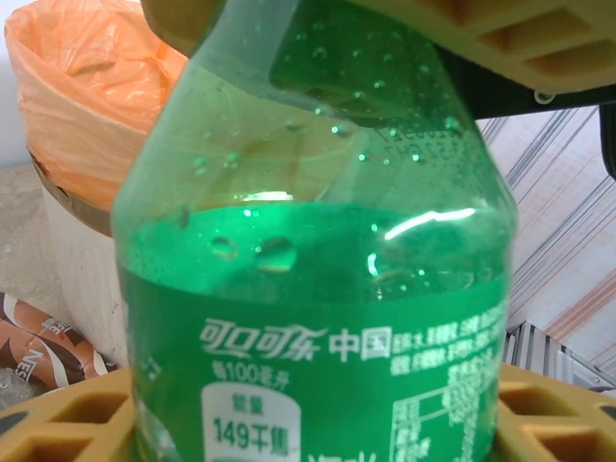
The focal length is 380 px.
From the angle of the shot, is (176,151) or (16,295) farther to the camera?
(16,295)

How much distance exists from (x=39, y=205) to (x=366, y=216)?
0.615 metres

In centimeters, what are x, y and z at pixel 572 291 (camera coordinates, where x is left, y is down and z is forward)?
(-46.9, 10.9, 64.9)

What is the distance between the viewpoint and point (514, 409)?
6.8cm

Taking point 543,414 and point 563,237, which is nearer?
point 543,414

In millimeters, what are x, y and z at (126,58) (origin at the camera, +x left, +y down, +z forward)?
(178, -171, 373)

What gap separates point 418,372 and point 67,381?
392 mm

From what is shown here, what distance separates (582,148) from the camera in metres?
0.567

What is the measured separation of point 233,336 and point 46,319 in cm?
39.6

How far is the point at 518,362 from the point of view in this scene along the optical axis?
61.5 centimetres

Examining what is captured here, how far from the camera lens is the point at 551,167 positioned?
23.58 inches

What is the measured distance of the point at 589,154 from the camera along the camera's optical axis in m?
0.566

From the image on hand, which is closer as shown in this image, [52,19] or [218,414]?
[218,414]

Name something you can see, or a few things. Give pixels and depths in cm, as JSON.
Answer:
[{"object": "green bottle", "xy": [318, 318], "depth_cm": 4.4}]

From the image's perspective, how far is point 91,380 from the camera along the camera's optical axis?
0.076 m

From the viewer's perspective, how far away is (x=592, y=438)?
53 mm

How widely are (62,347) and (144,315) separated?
0.366 m

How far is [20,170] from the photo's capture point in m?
0.566
